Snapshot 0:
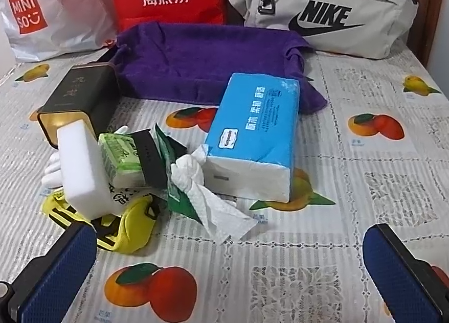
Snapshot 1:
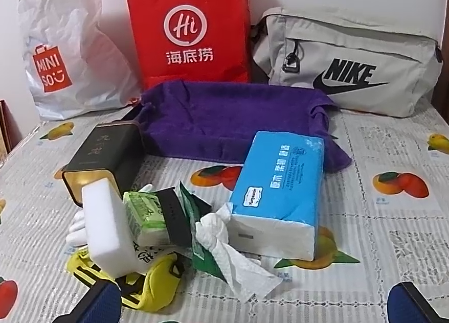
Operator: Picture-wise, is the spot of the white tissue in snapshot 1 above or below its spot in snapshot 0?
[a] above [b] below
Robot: [b]
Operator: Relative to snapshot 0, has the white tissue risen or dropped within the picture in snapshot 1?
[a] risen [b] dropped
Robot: [b]
